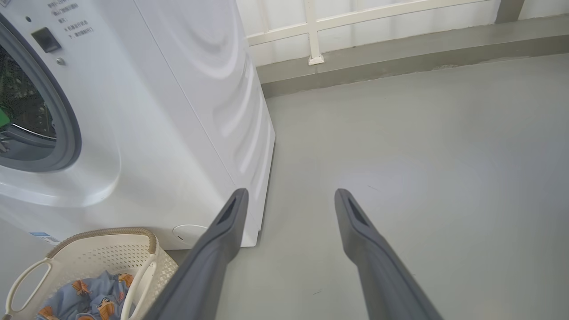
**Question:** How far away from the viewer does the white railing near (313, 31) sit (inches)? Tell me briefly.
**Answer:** The white railing near (313, 31) sits 31.5 in from the camera.

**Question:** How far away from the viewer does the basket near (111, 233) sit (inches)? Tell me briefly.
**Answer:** The basket near (111, 233) sits 17.0 in from the camera.

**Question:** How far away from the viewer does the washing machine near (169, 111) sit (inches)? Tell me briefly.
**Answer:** The washing machine near (169, 111) sits 9.3 in from the camera.

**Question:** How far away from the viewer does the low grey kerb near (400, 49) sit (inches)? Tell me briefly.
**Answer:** The low grey kerb near (400, 49) sits 31.9 in from the camera.

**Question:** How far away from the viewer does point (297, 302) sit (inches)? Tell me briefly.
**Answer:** Point (297, 302) sits 14.4 in from the camera.

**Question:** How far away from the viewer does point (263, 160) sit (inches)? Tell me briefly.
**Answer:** Point (263, 160) sits 21.6 in from the camera.

